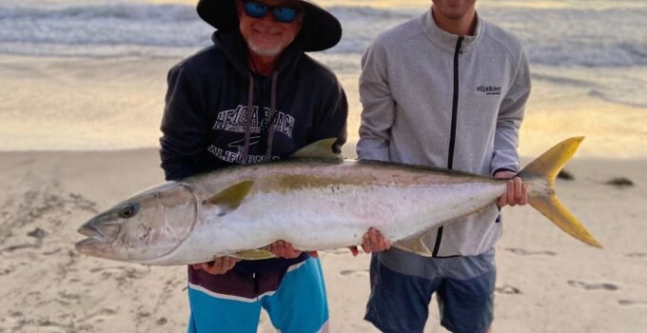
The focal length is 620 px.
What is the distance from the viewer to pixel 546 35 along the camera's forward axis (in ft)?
56.6

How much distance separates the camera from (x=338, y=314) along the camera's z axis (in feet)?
15.1

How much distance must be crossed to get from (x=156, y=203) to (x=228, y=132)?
1.71ft

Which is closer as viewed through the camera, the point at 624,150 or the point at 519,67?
the point at 519,67

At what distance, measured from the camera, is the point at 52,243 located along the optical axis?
540cm

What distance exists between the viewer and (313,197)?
2695 mm

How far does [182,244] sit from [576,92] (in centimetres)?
1060

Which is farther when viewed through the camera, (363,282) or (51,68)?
(51,68)

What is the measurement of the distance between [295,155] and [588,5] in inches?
883

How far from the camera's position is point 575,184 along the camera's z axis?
6797 millimetres

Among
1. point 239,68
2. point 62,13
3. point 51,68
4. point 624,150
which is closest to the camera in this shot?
point 239,68

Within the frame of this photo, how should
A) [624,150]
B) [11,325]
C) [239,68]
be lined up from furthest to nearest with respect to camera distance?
1. [624,150]
2. [11,325]
3. [239,68]

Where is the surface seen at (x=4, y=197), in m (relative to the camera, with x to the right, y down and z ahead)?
(-3.16, 0.31, 6.20)

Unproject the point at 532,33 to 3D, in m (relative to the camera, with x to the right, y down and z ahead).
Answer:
(5.89, -3.74, 17.62)

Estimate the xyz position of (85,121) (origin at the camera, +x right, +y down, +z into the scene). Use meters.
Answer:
(-3.66, -0.69, 9.59)

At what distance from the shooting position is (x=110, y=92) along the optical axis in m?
11.4

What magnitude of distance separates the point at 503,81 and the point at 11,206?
494 centimetres

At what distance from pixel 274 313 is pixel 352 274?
75.6 inches

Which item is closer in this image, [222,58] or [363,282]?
[222,58]

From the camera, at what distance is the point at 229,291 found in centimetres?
305

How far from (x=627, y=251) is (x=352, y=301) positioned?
2474mm

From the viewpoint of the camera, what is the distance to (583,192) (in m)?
6.60

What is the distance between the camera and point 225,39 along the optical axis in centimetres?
291
